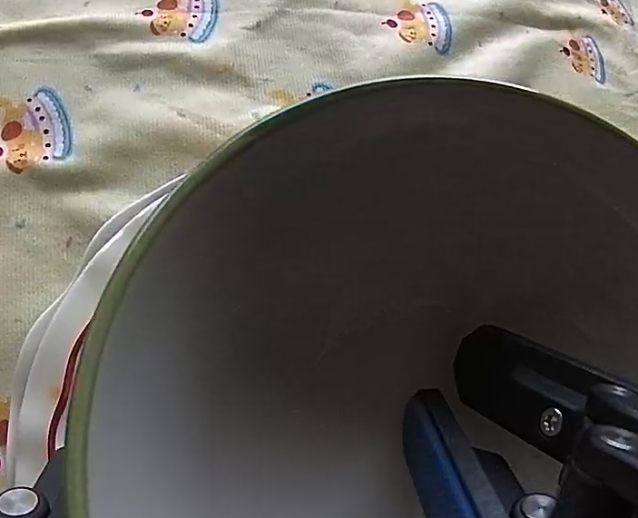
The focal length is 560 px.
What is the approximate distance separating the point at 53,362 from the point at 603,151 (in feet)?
0.464

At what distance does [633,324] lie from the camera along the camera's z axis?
113mm

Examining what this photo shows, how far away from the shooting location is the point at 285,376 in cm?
11.4

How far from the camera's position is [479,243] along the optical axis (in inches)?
4.63

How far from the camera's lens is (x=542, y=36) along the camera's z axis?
0.946 ft

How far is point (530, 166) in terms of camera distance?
0.341 feet

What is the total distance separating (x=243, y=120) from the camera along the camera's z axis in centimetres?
21.7

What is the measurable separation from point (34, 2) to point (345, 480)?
9.14 inches

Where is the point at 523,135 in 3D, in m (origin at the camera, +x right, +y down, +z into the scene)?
(0.039, -0.023, 0.099)

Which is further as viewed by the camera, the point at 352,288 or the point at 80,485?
the point at 352,288

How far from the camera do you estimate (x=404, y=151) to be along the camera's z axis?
0.329 feet

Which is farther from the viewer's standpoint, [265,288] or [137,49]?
[137,49]

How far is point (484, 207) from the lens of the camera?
0.111m

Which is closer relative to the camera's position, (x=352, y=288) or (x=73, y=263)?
(x=352, y=288)

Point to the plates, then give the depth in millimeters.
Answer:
(50,372), 136 millimeters

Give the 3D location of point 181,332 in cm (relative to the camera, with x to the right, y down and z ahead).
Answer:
(-2.2, 1.2, 8.8)

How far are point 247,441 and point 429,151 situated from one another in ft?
0.218
